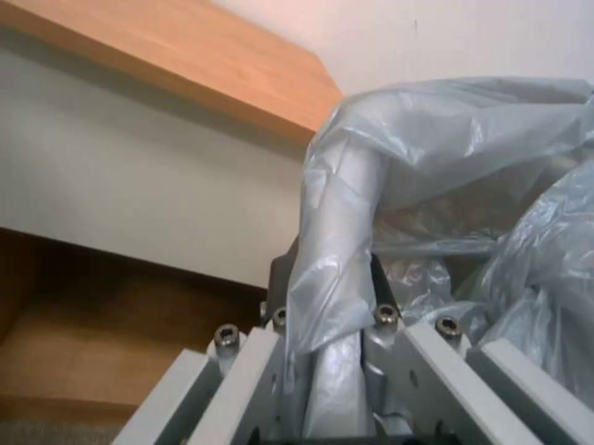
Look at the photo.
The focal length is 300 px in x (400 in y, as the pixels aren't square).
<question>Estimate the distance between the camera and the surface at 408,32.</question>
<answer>570mm</answer>
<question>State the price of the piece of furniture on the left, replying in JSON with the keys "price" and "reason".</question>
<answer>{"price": null, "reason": "The photo doesn't show what the furniture cost."}</answer>
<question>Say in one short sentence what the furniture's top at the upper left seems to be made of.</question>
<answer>It seems to be made of wood or a wood-look board.</answer>
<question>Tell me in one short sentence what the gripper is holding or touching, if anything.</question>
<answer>The gripper seems to be holding a bunched piece of translucent, whitish plastic.</answer>
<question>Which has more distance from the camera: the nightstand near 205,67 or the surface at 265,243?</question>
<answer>The surface at 265,243</answer>
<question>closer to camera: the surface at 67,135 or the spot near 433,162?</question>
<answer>The spot near 433,162</answer>
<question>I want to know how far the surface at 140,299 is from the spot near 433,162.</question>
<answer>533mm</answer>
